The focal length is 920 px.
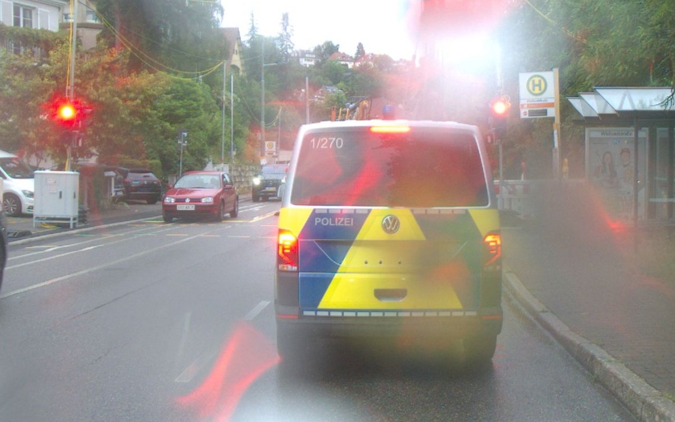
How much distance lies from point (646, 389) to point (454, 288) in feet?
5.16

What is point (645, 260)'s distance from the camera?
13006 mm

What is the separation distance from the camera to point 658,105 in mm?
14421

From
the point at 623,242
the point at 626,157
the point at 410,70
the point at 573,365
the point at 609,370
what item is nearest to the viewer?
the point at 609,370

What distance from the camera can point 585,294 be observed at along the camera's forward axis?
1090 centimetres

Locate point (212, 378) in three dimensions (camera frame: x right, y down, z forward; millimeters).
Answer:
(-933, 1195, 6972)

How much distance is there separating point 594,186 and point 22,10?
1144 inches

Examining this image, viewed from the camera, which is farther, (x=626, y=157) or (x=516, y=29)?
(x=516, y=29)

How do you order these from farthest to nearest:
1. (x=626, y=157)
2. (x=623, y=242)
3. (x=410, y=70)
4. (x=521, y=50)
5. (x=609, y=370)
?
(x=410, y=70) → (x=521, y=50) → (x=626, y=157) → (x=623, y=242) → (x=609, y=370)

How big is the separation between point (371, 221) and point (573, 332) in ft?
8.69

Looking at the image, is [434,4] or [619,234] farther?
[434,4]

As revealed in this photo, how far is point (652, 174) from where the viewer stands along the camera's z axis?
741 inches

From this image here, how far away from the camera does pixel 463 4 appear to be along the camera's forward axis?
178 feet

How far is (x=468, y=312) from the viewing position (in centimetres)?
701

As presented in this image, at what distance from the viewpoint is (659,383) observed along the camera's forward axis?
20.6 ft

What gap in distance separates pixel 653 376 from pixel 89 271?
9610mm

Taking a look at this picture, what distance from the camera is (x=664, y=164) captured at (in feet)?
61.4

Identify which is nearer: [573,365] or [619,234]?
[573,365]

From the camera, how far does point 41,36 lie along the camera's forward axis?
38475 mm

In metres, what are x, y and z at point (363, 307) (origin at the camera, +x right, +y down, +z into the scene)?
(0.20, 0.70, 6.99)

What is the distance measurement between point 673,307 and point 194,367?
5298 mm

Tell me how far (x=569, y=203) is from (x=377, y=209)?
16971 millimetres

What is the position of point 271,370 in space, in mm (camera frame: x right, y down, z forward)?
(-494, 1145, 6968)
